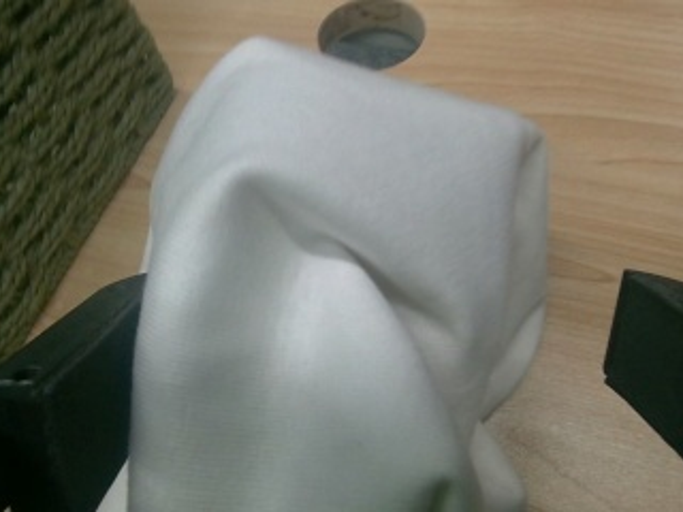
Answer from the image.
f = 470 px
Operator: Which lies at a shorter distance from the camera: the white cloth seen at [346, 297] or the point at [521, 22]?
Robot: the white cloth seen at [346, 297]
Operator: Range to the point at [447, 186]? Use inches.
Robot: 3.3 in
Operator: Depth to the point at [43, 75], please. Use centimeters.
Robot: 15.0 cm
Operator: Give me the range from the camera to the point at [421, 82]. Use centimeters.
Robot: 19.7 cm
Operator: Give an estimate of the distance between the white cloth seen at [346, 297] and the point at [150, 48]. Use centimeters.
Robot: 16.6 cm
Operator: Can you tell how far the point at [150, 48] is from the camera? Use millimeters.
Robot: 188 mm
